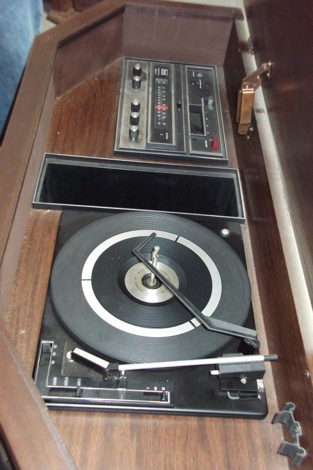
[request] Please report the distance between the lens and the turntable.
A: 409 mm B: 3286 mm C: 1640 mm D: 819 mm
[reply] D
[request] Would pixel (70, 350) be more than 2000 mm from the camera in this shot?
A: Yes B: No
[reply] B
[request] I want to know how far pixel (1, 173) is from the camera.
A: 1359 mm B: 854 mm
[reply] B
